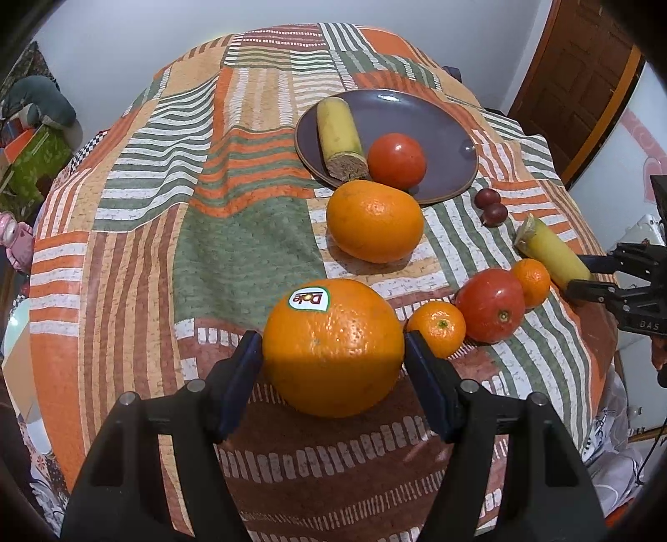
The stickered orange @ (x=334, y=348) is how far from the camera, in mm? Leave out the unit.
94
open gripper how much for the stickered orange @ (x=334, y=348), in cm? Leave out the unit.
6.1
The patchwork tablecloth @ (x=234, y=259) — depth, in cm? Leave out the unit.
17.2
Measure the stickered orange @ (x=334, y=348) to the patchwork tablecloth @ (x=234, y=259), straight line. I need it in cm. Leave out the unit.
11.2
